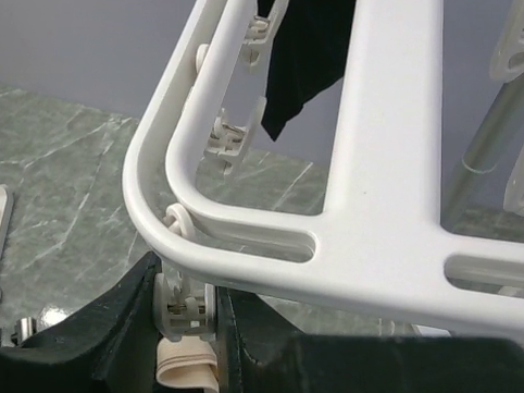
Robot, how far forward along the tool axis is the small white plastic clip at (229, 142) from your fingertips? No need to be exact.
approximately 46 mm

Left or right: which way must the jaws travel to line up with the small white plastic clip at (229, 142)?
right

